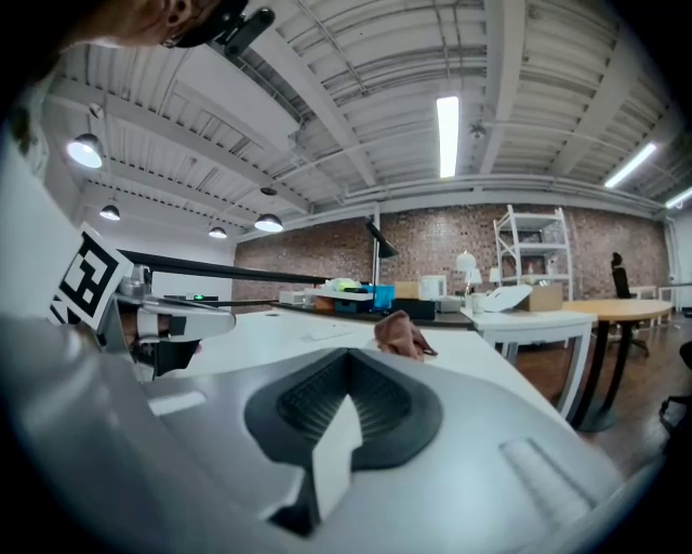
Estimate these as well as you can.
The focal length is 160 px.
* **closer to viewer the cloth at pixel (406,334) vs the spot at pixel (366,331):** The cloth at pixel (406,334)
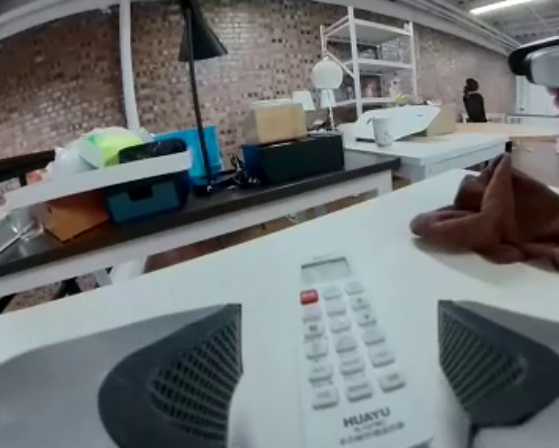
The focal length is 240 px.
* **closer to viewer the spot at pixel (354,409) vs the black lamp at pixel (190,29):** The spot at pixel (354,409)
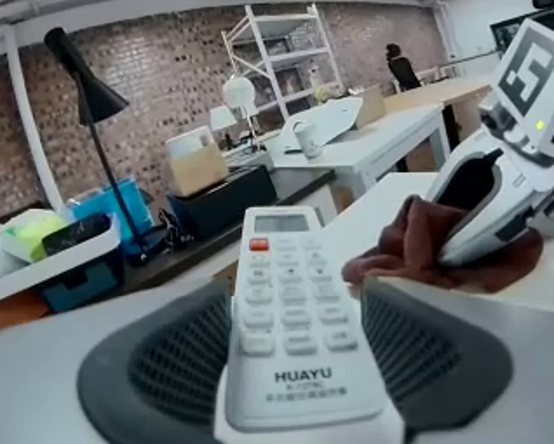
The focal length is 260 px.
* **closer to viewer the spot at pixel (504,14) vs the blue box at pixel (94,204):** The blue box at pixel (94,204)
